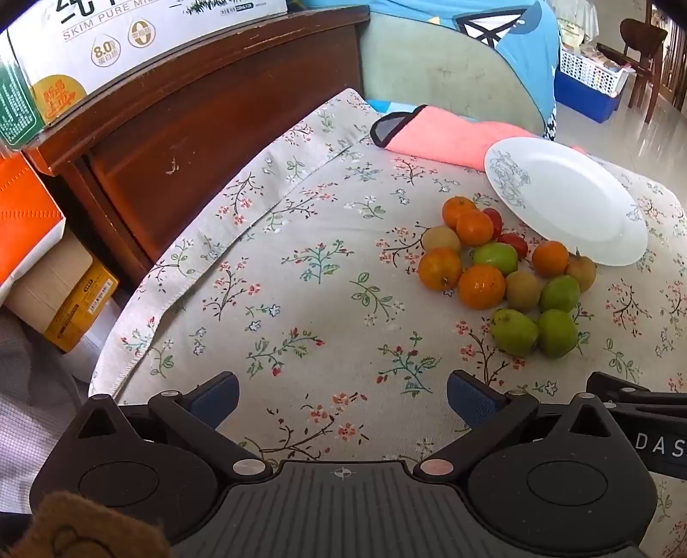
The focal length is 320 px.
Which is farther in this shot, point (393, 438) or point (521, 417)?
point (393, 438)

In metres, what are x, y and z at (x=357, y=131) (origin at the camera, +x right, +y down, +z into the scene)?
(0.018, -0.226, 0.398)

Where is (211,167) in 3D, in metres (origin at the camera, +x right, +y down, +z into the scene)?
(-0.134, -0.131, 0.287)

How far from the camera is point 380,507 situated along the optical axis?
0.05 m

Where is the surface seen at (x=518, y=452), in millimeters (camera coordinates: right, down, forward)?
(41, 36, 60)

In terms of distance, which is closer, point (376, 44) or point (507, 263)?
point (507, 263)

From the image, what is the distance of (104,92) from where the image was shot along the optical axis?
0.16m

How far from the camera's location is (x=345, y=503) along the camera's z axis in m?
0.05

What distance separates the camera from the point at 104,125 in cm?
16.0

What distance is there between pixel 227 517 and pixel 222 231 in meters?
0.27

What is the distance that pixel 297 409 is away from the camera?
190 mm

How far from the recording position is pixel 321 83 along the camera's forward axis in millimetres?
375

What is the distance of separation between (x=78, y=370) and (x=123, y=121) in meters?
0.35

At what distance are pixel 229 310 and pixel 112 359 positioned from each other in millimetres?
114

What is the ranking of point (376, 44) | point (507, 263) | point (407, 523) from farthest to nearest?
point (376, 44), point (507, 263), point (407, 523)

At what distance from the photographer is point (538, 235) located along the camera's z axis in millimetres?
250

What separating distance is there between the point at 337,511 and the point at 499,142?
38.7 cm

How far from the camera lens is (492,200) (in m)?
0.28

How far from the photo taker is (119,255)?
1.043 feet

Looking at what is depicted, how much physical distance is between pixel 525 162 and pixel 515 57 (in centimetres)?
19.2

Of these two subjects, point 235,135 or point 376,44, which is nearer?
point 235,135

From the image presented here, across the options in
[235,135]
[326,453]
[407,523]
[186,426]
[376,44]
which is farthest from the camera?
[376,44]

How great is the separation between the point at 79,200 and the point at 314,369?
11.95 inches
